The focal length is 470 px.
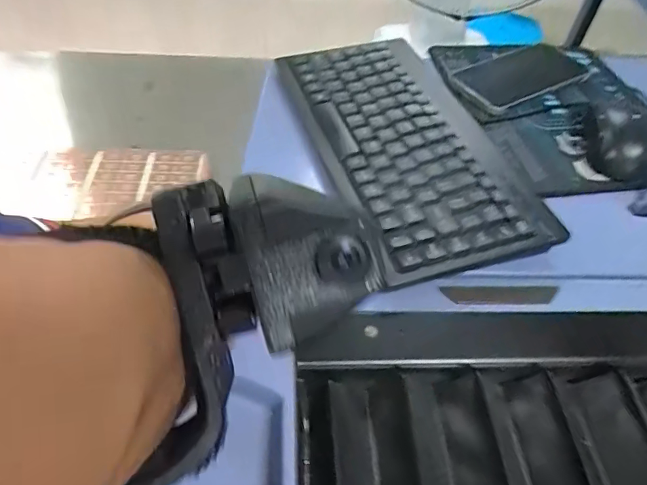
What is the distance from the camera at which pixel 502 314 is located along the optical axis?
1.083 feet

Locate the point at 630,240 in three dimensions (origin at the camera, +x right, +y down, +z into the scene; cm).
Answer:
(24.7, -0.2, 38.0)

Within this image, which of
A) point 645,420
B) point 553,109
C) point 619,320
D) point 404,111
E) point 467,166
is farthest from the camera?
point 553,109

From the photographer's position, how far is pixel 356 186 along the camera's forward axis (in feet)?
1.214

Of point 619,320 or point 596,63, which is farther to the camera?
point 596,63

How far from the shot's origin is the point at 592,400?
0.995ft

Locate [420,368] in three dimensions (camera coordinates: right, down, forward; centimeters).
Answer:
(6.2, 8.0, 30.1)

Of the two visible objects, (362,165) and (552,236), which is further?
(362,165)

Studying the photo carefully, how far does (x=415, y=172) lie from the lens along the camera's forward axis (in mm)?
380

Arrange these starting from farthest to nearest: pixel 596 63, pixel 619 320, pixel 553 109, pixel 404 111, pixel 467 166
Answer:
pixel 596 63
pixel 553 109
pixel 404 111
pixel 467 166
pixel 619 320

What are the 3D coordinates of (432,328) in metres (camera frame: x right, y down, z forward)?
(0.073, 0.058, 0.316)

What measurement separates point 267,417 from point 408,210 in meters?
0.176

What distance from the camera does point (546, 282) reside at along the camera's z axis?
1.128 feet

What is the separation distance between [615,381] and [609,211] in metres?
0.157

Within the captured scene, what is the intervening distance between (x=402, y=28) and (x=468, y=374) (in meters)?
0.877

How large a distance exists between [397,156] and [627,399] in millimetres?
234

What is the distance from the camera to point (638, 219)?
39.8cm

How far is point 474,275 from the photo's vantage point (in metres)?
0.335

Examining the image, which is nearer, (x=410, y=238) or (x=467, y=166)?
(x=410, y=238)

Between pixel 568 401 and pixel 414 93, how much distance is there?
0.962 feet

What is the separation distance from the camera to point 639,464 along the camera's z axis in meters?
0.285

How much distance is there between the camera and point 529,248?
34.3cm

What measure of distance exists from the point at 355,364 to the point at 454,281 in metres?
0.093
